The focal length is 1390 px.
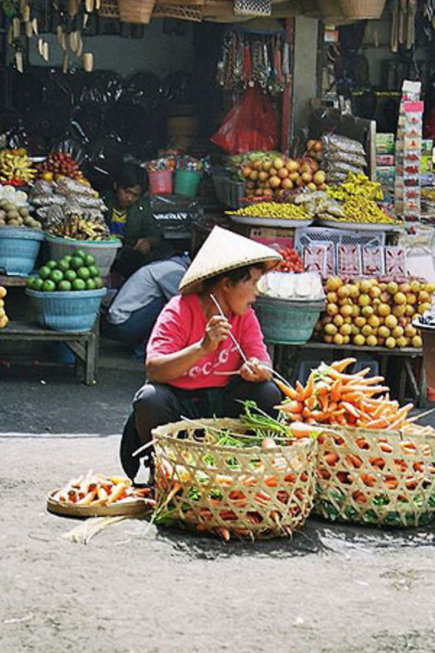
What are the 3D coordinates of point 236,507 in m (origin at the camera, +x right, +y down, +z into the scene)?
(0.08, 0.79, 6.04)

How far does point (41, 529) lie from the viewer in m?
6.30

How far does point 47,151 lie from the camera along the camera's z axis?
12.8 metres

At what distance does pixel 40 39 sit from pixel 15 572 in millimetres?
8519

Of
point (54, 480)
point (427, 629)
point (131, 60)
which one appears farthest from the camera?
point (131, 60)

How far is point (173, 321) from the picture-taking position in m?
6.64

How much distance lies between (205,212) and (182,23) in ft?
8.82

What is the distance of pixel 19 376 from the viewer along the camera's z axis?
1016 cm

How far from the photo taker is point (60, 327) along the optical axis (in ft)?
32.1

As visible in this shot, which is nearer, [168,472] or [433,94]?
[168,472]

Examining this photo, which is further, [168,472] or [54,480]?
[54,480]

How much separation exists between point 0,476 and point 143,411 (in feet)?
3.66

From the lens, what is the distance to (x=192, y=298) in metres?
6.70

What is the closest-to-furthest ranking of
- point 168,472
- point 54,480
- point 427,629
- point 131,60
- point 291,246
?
1. point 427,629
2. point 168,472
3. point 54,480
4. point 291,246
5. point 131,60

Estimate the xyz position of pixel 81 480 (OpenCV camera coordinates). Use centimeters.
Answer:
(-66, 74, 675)

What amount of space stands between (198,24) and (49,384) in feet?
16.5

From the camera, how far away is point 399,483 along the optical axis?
20.8 ft

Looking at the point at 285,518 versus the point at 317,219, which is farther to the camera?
the point at 317,219

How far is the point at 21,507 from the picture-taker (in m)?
6.68

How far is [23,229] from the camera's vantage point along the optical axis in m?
10.1

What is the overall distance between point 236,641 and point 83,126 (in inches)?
361

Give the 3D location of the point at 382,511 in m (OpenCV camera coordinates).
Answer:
(0.76, 0.85, 6.38)

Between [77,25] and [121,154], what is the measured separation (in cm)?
126
